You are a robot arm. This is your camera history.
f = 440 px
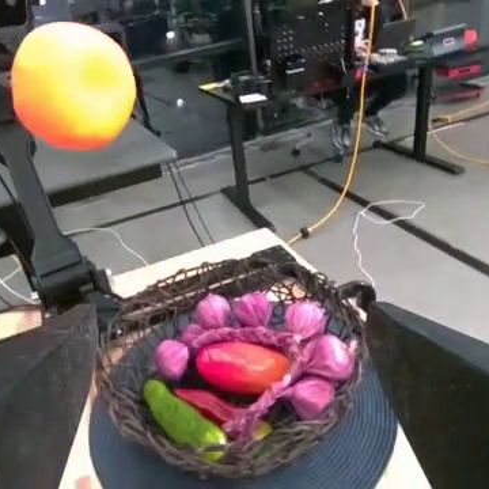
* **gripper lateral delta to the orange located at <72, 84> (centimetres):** left 8
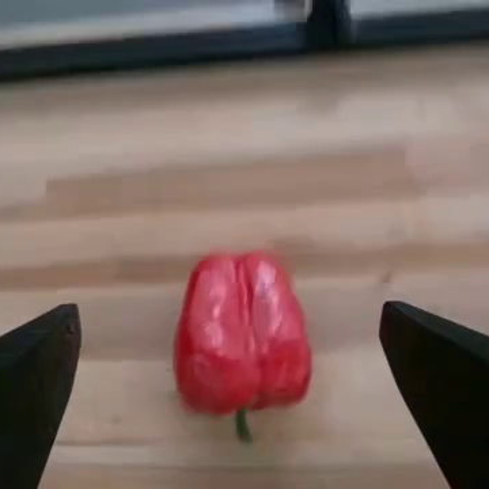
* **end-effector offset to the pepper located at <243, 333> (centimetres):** right 1, down 6, forward 8
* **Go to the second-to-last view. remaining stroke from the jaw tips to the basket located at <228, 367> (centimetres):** 34
